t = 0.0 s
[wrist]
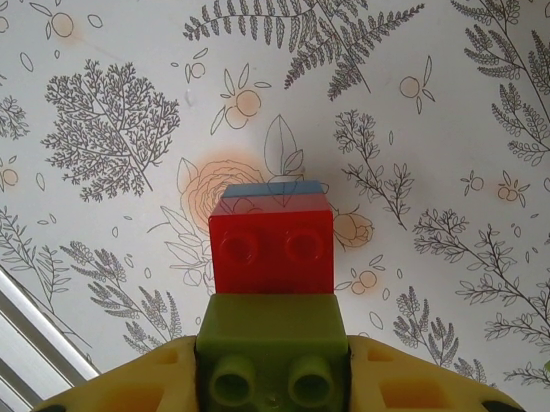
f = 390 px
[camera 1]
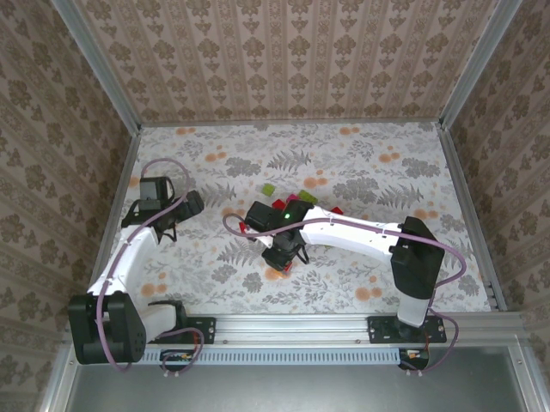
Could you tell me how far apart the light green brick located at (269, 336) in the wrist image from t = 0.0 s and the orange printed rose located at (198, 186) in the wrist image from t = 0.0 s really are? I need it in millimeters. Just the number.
104
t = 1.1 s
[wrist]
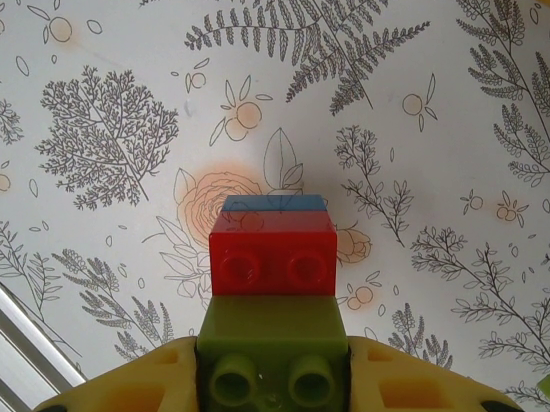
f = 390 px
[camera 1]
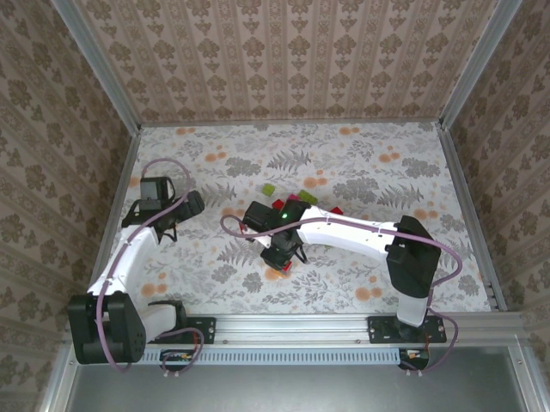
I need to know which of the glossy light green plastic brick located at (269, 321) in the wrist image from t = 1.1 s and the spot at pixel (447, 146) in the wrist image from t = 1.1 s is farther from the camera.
spot at pixel (447, 146) in the wrist image from t = 1.1 s
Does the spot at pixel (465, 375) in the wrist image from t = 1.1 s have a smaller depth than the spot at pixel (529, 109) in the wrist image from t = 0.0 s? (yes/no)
No
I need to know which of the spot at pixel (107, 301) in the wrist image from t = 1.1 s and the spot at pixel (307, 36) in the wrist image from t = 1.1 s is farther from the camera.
spot at pixel (107, 301) in the wrist image from t = 1.1 s
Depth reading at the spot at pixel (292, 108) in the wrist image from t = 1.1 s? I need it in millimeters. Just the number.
161
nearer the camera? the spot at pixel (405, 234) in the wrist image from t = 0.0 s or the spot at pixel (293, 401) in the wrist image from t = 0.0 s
spot at pixel (293, 401) in the wrist image from t = 0.0 s
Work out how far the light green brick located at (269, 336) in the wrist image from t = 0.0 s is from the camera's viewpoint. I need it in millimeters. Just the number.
83
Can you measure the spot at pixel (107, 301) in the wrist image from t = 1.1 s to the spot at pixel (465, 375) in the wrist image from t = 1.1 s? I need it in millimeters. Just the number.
182
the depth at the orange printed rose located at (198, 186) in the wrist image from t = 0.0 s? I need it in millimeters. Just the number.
175
